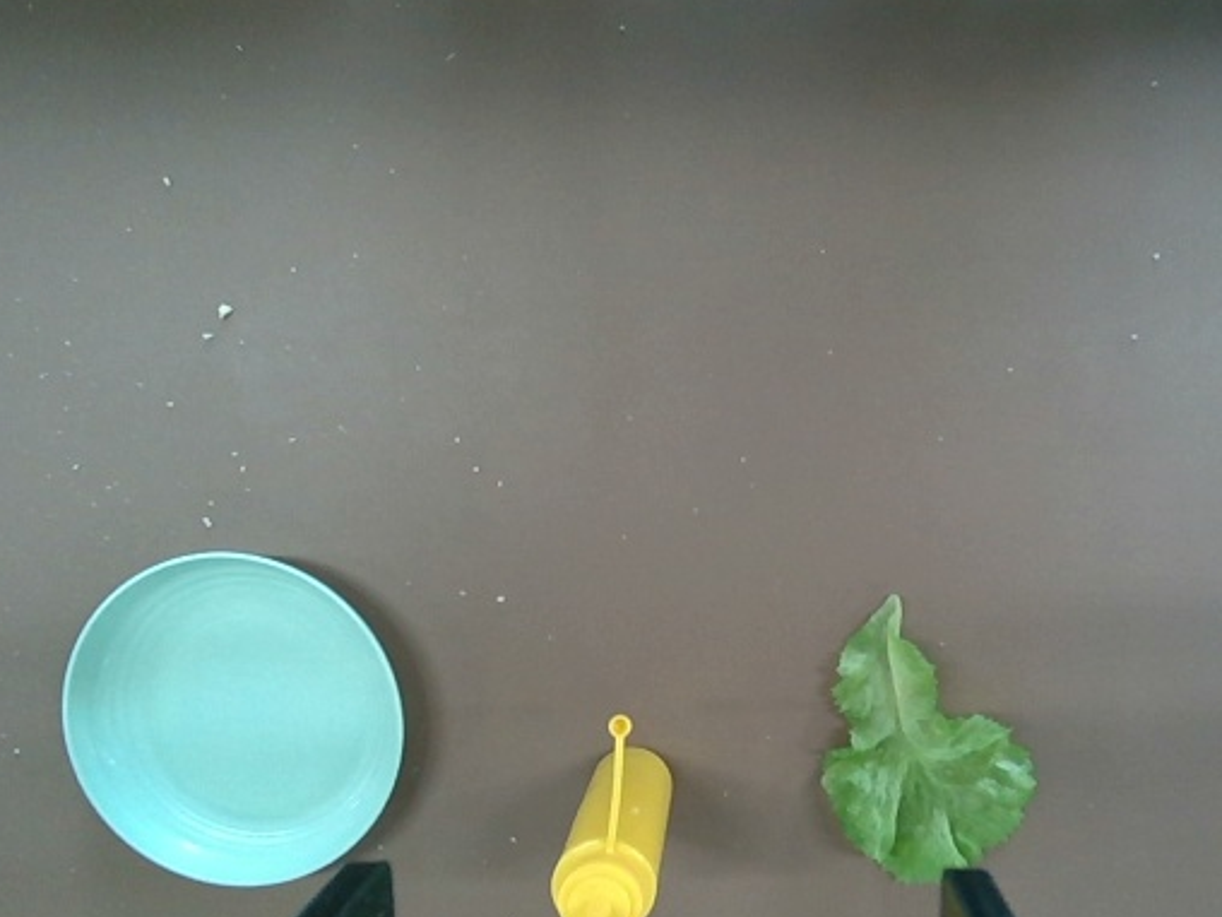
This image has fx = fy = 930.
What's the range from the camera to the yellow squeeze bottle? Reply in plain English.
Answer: Seen from the camera, the yellow squeeze bottle lies at a depth of 16.3 in.
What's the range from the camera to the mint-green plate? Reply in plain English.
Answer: Seen from the camera, the mint-green plate lies at a depth of 21.6 in.
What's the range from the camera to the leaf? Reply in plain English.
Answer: Seen from the camera, the leaf lies at a depth of 21.6 in.
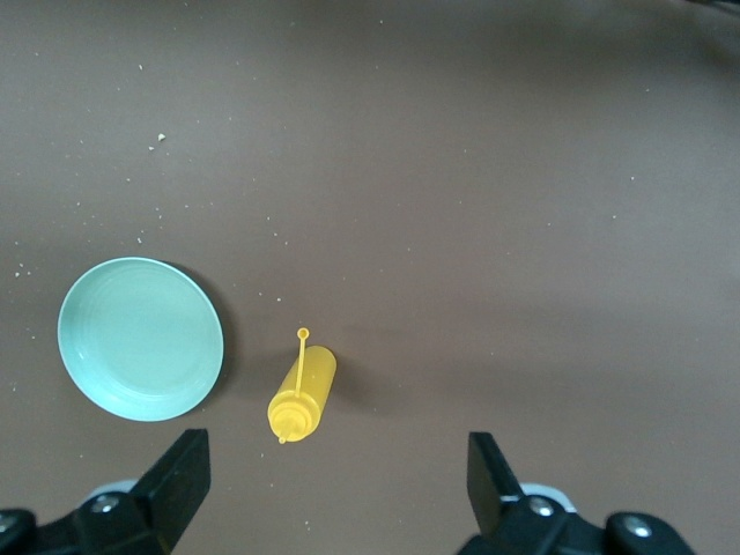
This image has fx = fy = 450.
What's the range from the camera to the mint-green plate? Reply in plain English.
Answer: Seen from the camera, the mint-green plate lies at a depth of 21.2 in.
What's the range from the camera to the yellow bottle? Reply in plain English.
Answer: Seen from the camera, the yellow bottle lies at a depth of 15.6 in.
